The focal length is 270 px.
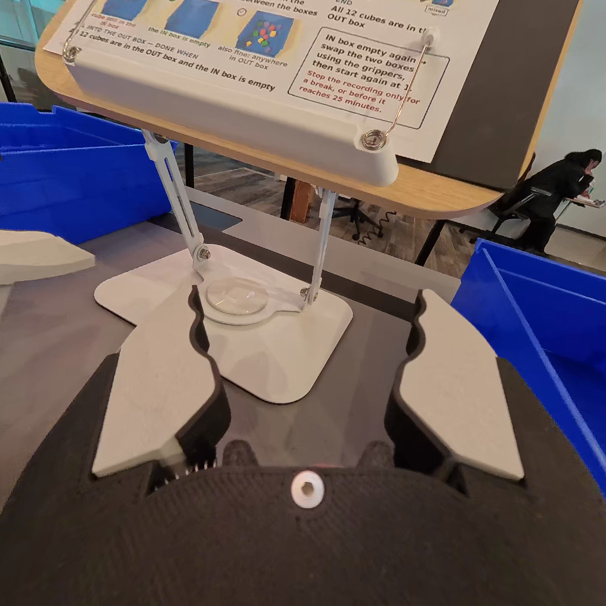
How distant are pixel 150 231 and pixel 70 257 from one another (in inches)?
10.56

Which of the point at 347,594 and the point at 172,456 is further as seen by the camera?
the point at 172,456

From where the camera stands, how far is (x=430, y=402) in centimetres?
7.0

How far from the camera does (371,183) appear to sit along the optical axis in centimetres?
14.6

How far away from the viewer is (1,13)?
11.005ft

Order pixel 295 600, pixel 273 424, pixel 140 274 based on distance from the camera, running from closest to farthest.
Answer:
1. pixel 295 600
2. pixel 273 424
3. pixel 140 274

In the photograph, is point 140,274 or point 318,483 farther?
point 140,274

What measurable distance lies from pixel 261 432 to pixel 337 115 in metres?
0.206

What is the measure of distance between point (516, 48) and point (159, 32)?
22.7cm

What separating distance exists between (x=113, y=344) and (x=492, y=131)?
292mm

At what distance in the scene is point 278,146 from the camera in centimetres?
15.2

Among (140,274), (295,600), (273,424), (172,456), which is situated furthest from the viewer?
(140,274)

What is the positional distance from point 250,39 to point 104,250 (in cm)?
26.9

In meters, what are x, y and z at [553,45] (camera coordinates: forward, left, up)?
(0.148, -0.140, 0.144)

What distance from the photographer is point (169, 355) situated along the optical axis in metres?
0.085

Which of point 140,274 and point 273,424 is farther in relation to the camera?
point 140,274

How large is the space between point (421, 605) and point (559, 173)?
430.3 centimetres

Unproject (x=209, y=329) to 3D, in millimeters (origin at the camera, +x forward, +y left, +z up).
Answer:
(249, 84, -24)

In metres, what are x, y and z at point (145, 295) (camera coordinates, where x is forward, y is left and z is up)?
(0.267, 0.153, 0.008)

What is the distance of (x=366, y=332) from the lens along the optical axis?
0.296 meters

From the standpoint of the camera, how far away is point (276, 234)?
45.6 centimetres

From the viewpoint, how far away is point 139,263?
31.5cm

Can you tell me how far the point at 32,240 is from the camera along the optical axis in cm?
12.6
